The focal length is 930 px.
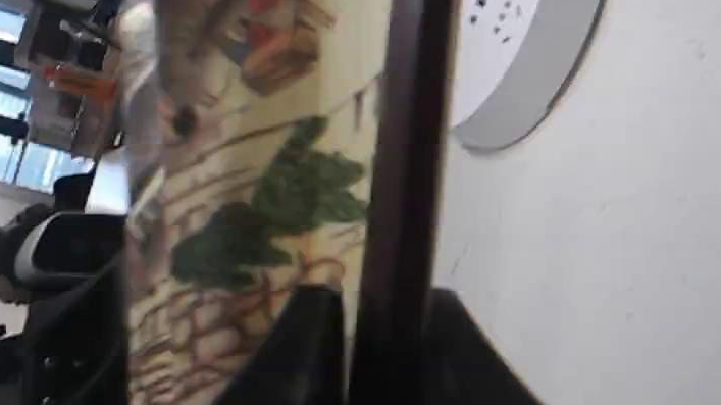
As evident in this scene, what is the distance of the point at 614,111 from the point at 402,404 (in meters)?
0.30

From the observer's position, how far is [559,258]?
0.39 meters

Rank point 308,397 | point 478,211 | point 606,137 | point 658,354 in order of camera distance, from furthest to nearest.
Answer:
point 478,211 → point 606,137 → point 658,354 → point 308,397

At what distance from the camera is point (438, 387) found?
0.09 metres

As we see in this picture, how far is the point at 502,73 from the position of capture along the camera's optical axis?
415 millimetres

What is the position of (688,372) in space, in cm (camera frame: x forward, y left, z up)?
(30.8, -10.8, -5.6)

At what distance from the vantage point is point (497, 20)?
431 millimetres

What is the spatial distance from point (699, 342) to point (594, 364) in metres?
0.06

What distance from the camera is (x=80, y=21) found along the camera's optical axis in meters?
3.45

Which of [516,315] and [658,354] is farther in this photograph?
[516,315]

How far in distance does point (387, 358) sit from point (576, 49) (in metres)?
0.33

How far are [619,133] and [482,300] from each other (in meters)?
0.12

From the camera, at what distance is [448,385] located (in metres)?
0.09

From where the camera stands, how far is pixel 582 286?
37.4cm

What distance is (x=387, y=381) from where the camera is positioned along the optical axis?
10.4 centimetres

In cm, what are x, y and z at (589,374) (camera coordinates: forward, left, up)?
(35.7, -8.8, -6.5)

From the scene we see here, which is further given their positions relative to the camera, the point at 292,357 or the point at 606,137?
the point at 606,137

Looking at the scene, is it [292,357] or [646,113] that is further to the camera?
[646,113]

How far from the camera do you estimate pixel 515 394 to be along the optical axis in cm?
8.9

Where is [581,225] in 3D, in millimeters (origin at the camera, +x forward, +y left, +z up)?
(383, -92, -10)

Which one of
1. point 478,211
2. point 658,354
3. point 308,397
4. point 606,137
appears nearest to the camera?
point 308,397

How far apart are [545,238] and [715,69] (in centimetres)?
11.3
